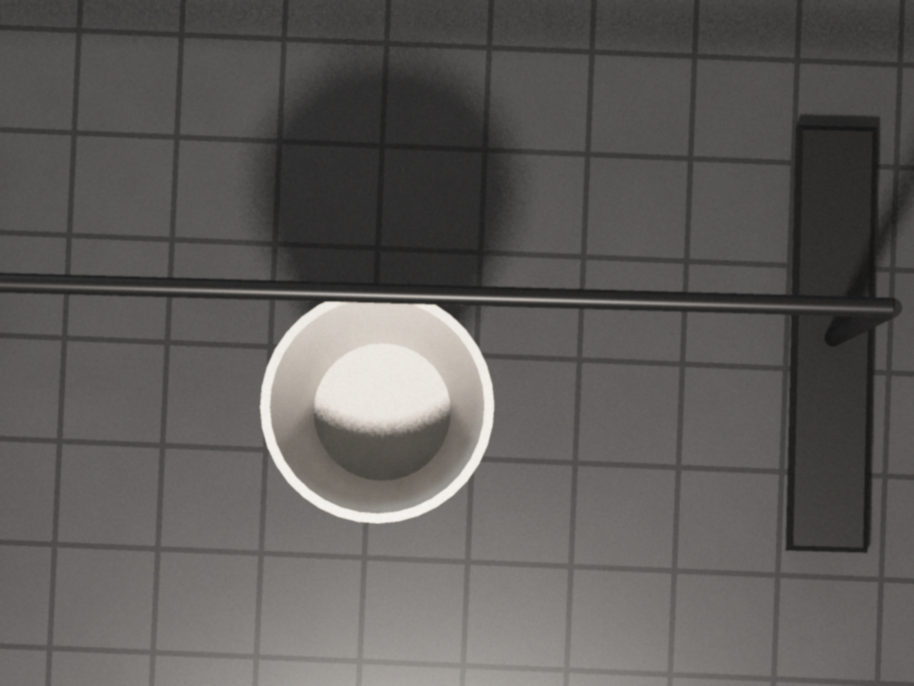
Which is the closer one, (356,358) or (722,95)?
(356,358)

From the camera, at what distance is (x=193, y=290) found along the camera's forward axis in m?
1.195

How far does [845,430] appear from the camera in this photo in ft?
4.567

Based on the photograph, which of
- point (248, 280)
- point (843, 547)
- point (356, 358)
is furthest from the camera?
point (843, 547)

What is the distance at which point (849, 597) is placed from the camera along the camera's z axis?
1.401 m

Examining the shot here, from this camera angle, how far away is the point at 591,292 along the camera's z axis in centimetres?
119.6

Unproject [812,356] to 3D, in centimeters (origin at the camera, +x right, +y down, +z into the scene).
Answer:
(13.3, 0.5, 139.3)

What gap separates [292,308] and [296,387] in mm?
150

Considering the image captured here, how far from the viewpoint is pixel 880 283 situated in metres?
1.407

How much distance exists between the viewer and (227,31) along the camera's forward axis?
55.60 inches

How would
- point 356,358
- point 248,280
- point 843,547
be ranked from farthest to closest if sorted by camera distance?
point 843,547 → point 356,358 → point 248,280

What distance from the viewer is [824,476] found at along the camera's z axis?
4.564 ft

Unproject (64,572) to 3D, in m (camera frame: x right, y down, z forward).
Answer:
(-0.148, 0.086, 1.403)

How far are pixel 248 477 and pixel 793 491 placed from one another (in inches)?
8.08

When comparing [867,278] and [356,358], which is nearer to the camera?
[356,358]

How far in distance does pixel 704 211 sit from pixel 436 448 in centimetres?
17.6

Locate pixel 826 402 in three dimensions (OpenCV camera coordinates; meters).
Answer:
(0.139, 0.022, 1.392)

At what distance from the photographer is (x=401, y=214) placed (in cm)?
140.9

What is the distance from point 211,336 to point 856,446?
24.6 centimetres

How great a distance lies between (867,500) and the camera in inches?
54.81

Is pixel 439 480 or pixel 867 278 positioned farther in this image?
pixel 867 278

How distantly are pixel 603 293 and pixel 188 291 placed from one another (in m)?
0.133

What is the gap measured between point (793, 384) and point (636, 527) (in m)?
0.080
